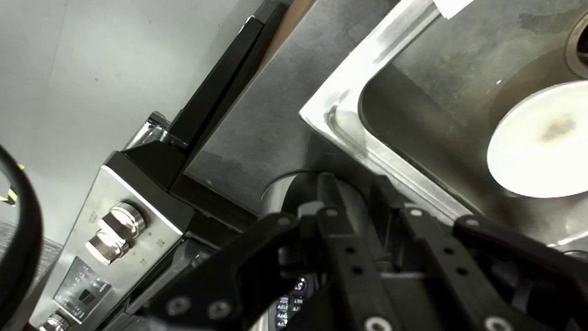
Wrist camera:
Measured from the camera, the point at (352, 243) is 10.1 cm away.
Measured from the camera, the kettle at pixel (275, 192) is 44.1 cm away.
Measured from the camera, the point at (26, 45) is 145.7 cm away.
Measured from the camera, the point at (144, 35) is 135.5 cm away.
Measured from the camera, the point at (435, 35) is 45.5 cm away.
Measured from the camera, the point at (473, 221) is 12.0 cm away.
